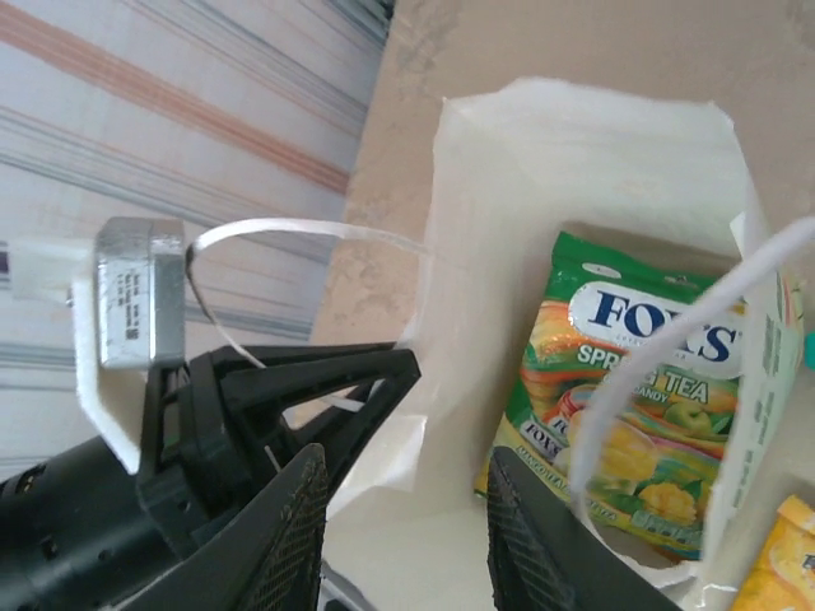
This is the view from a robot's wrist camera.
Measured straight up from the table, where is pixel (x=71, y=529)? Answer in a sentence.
It's 35.5 cm up.
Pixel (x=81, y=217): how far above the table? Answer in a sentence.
It's 27.2 cm up.
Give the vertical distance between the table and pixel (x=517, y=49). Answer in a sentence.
Its height is 0.0 cm.
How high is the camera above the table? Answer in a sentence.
The camera is at 41.6 cm.
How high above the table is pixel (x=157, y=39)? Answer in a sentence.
It's 24.7 cm up.
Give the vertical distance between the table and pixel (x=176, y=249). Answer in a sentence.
It's 35.5 cm up.
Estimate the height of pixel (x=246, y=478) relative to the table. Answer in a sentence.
Its height is 32.5 cm.
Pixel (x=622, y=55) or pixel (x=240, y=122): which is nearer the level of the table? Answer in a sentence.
Pixel (x=622, y=55) is lower.
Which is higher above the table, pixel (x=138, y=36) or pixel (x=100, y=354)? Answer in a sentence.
It's pixel (x=100, y=354).
